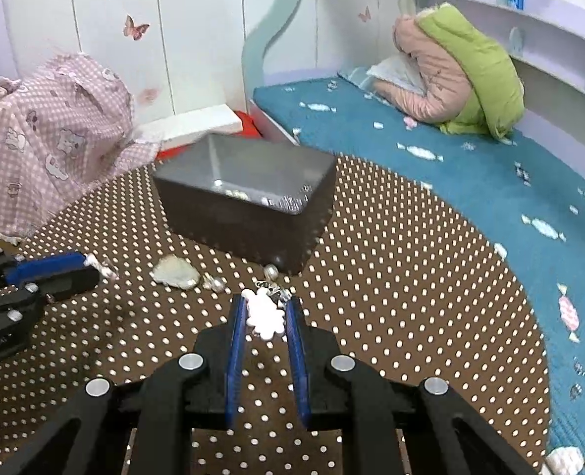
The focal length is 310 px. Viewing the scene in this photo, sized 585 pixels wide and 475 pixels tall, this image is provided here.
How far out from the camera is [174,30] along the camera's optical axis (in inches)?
43.77

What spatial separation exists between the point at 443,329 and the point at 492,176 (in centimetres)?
93.9

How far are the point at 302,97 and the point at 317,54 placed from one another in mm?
375

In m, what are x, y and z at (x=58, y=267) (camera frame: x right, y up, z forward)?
(-0.149, -0.021, 0.154)

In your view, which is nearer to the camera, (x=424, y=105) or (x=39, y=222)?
(x=39, y=222)

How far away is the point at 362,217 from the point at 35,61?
1.58 metres

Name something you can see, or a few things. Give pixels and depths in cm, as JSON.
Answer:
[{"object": "teal mattress", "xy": [463, 184], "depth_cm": 85.1}, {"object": "pink checked cloth", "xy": [31, 144], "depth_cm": 54.7}, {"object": "white scalloped charm", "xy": [265, 315], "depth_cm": 12.2}, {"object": "pale green stone pendant", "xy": [175, 275], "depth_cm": 24.5}]

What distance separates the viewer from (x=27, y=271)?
0.448 feet

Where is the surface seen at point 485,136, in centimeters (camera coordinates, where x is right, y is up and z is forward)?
(88.0, 43.7, 112.3)

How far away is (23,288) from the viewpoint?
119mm

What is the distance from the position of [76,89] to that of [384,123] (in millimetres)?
1205

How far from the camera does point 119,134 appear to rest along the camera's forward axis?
1016 millimetres

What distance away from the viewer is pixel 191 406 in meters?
0.06

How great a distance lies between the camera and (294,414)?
0.17m

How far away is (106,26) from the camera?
3.101 feet

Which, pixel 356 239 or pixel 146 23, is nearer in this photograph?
pixel 356 239

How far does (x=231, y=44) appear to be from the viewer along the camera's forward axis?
1267 mm
